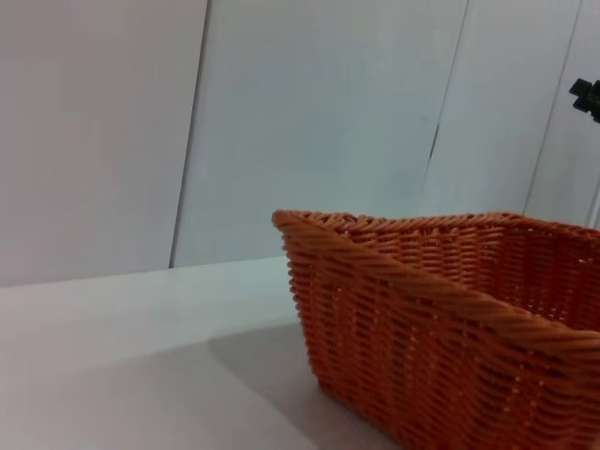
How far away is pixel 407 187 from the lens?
2.439ft

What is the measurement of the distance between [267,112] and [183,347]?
0.238m

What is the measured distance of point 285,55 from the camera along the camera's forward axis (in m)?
0.516

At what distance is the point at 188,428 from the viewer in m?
0.300

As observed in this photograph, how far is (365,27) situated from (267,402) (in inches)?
15.63

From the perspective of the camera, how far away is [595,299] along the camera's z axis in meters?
0.498

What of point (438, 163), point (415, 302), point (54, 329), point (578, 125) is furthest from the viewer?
point (578, 125)

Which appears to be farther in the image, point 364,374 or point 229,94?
point 229,94

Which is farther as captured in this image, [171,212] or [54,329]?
[171,212]

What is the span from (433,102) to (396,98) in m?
0.081

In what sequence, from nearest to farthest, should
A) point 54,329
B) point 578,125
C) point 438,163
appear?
point 54,329 → point 438,163 → point 578,125

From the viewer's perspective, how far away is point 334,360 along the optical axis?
33.9 cm

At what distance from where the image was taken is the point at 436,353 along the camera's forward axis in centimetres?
27.1

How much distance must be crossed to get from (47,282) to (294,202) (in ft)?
0.847

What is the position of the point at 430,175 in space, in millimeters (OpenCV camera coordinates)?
(185, -70, 773)

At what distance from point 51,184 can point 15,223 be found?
36 mm

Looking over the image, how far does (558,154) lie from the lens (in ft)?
3.495

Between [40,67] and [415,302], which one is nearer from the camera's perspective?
[415,302]

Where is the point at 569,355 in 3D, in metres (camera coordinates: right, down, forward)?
(0.105, 0.049, 0.220)

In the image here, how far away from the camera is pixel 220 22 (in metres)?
0.456

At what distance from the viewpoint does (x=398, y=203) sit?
742 mm

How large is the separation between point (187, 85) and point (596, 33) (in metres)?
0.848

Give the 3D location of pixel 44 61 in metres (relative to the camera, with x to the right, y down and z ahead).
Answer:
(-0.163, -0.109, 0.377)
